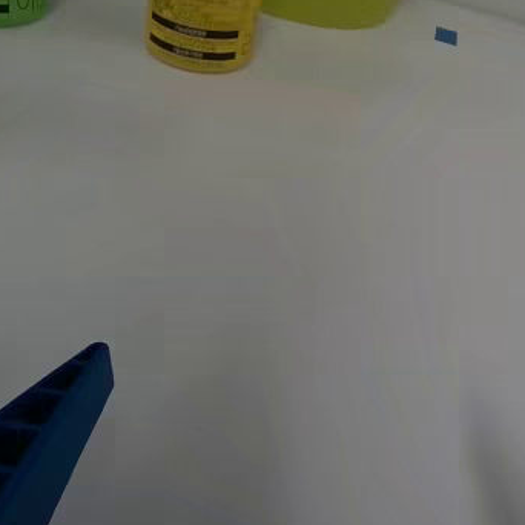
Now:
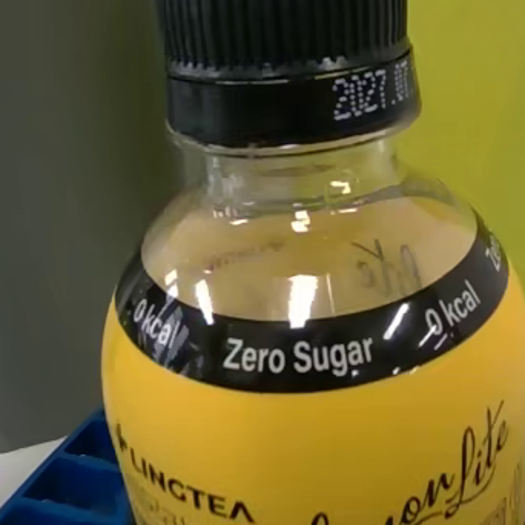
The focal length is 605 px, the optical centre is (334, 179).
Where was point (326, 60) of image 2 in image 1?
out of view
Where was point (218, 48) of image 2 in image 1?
out of view
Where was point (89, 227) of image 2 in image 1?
out of view
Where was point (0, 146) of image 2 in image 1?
out of view
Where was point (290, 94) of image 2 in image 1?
out of view
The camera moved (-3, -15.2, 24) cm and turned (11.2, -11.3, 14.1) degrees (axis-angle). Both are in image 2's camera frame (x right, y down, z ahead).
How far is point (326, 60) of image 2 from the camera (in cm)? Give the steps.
Same point in image 1: out of view, so can't triangulate
Depth ≈ 7.8 cm
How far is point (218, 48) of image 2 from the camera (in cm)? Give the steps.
Same point in image 1: out of view, so can't triangulate
Depth ≈ 7.8 cm
